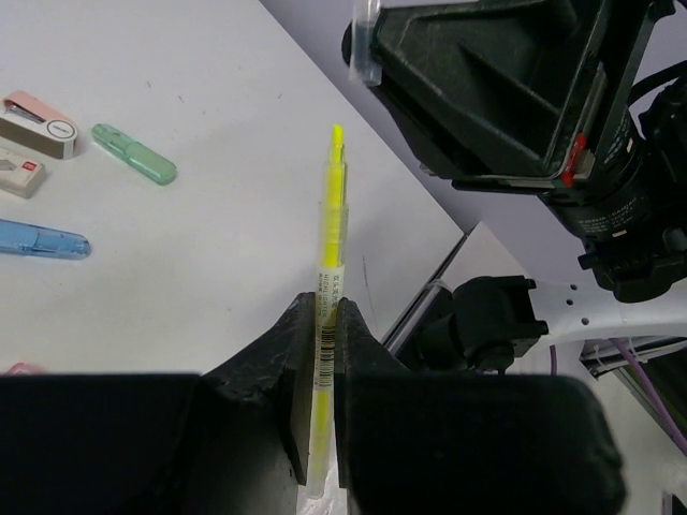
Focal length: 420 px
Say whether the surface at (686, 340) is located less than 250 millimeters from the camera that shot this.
no
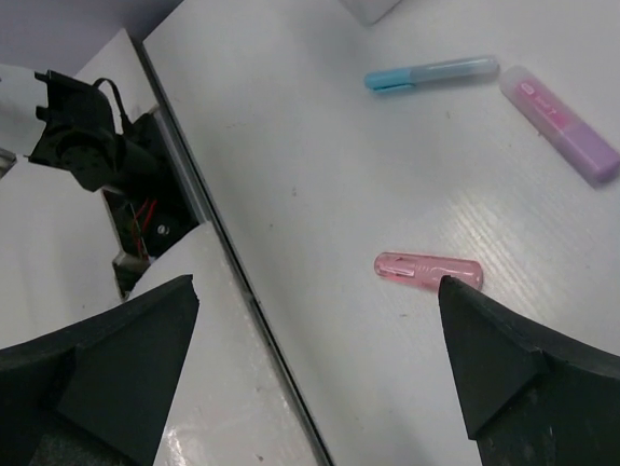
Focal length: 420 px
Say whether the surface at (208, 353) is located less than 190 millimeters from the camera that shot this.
no
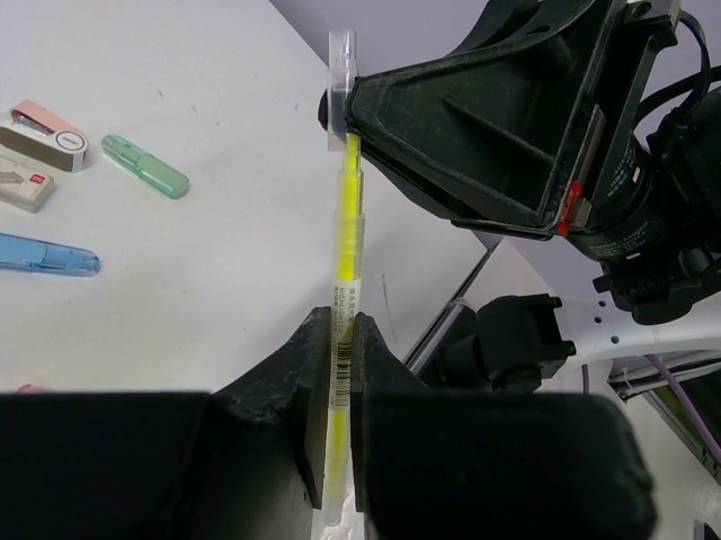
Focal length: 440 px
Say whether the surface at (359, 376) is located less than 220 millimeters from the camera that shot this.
yes
